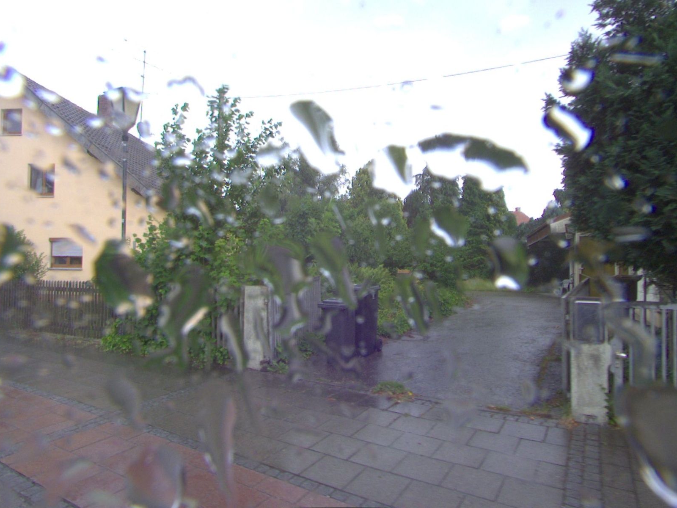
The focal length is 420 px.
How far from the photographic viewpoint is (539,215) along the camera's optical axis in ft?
92.7

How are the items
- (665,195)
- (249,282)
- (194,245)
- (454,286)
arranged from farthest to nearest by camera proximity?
(454,286)
(194,245)
(249,282)
(665,195)

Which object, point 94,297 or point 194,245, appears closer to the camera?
point 194,245

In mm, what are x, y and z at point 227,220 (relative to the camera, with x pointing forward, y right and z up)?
(6844, -1821, 522)

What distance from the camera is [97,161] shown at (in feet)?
50.1

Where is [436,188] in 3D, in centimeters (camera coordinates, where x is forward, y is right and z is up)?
(3920, 927, 589)

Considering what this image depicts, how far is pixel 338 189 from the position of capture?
41689 millimetres

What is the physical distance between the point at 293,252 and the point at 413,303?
4980 mm

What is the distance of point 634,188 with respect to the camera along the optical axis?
395cm

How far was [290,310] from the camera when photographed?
623 cm

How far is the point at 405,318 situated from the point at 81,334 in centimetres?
623

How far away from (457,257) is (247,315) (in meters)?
13.2

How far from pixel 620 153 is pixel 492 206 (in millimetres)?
36979

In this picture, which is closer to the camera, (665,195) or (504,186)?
(665,195)

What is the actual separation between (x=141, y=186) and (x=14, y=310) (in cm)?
647

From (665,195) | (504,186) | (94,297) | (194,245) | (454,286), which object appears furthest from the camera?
(504,186)

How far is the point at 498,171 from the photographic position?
130 ft

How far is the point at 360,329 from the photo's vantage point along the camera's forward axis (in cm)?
630

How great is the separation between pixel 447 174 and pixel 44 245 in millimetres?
33597

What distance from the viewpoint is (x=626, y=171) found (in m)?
3.94

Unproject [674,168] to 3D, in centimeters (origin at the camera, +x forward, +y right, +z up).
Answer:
(354, 286, 70)

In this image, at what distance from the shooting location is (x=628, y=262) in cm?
552
